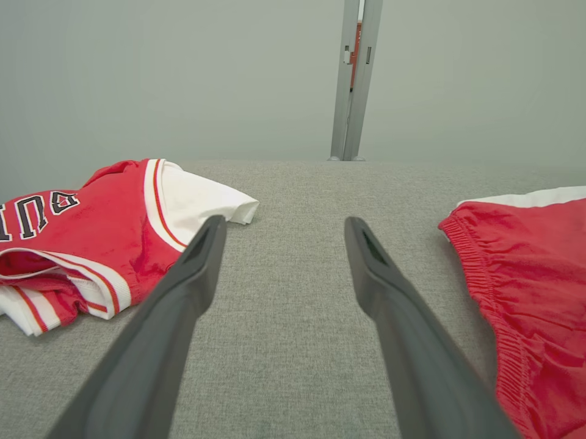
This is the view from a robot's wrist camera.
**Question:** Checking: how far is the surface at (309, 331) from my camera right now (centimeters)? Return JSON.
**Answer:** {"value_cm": 21.0}

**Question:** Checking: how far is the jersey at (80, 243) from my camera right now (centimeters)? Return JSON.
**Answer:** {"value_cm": 23.3}

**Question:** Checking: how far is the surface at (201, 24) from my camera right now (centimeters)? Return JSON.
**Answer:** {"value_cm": 59.3}

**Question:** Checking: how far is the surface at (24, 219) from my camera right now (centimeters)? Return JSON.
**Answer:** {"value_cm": 26.5}

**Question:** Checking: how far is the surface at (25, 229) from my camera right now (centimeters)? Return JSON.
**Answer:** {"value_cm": 25.7}

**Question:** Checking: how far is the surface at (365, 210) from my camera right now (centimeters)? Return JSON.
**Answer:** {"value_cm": 32.9}

